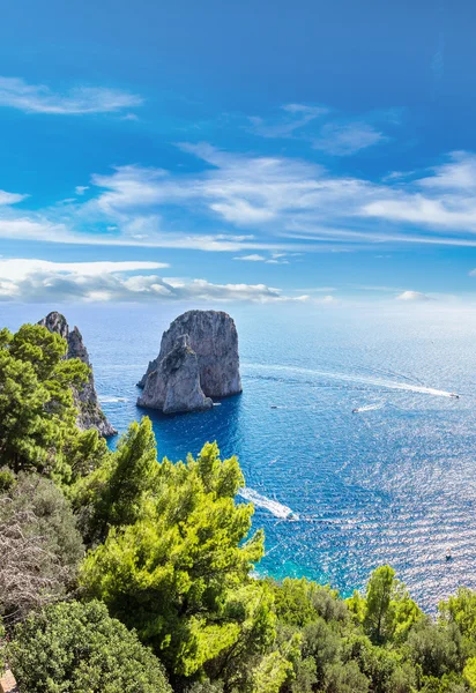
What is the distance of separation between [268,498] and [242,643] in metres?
53.3

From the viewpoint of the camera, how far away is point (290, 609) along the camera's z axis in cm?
3406

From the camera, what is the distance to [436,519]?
66.4m

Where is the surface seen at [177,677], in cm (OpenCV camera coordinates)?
(-242, 1319, 1680)

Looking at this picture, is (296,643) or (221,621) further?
(296,643)

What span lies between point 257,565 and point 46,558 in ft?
159

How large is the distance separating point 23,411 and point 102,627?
1798cm

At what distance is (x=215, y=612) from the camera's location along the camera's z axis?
1869 centimetres

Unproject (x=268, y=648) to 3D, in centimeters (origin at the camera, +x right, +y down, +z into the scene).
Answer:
(149, 1473, 2055)

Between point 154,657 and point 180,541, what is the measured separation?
13.0 feet

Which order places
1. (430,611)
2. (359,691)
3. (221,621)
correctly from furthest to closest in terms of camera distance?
(430,611) > (359,691) > (221,621)

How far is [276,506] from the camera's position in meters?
69.0

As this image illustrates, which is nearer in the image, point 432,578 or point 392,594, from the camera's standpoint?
point 392,594

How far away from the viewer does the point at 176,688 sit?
16406 millimetres

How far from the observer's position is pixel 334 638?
1094 inches

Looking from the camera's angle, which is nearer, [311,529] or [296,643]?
[296,643]

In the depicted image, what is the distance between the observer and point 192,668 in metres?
16.2

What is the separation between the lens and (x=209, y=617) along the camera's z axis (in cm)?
1877

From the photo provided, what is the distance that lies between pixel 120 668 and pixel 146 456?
49.3 feet

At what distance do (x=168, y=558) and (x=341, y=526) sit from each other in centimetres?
5464

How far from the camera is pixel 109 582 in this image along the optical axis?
1638 cm

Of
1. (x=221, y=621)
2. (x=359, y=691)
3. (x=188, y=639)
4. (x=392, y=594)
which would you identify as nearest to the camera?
(x=188, y=639)

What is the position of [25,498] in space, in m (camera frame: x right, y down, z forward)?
(-10.27, 7.36, 20.42)
